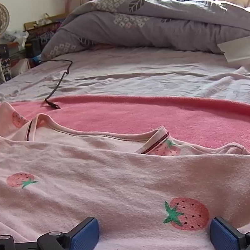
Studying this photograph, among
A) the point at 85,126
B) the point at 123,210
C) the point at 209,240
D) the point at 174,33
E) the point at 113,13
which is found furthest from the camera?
the point at 113,13

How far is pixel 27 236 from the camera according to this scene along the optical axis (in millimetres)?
138

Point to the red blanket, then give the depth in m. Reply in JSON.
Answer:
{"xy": [213, 116], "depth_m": 0.299}

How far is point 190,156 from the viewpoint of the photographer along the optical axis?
7.26 inches

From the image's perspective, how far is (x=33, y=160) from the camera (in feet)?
0.756

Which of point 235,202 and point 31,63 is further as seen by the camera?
point 31,63

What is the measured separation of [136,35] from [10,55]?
1.280 metres

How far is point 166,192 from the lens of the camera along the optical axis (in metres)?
0.163

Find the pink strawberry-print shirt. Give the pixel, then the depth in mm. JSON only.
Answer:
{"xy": [103, 184], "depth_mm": 181}

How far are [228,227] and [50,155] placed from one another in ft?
0.601

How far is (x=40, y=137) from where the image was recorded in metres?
0.286

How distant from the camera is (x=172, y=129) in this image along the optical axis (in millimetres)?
275

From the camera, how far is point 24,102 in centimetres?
46.5

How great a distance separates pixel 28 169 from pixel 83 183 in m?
0.068

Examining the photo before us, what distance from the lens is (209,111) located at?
31.2 cm

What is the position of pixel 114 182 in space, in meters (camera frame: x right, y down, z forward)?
(-0.008, 0.045, 0.182)

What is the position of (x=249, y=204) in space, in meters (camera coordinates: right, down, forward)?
(0.084, 0.051, 0.134)

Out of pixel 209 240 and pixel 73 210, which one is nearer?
pixel 209 240

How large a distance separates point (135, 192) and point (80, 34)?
0.932 meters
